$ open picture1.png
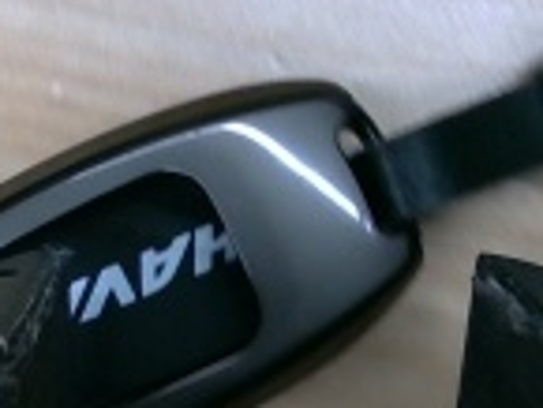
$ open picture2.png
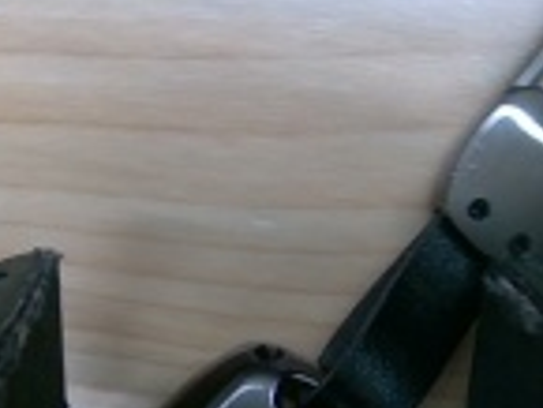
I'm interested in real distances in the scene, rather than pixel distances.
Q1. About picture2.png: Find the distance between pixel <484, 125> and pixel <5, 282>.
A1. About 6.0 cm

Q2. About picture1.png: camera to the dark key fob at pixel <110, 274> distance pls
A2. About 8.9 cm

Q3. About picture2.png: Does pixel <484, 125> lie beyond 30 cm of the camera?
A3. No

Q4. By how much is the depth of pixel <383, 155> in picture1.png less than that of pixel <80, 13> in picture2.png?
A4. 2.1 cm

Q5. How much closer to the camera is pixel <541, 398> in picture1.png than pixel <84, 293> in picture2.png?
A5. 3.2 cm

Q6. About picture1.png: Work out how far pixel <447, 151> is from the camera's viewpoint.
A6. About 9.4 cm

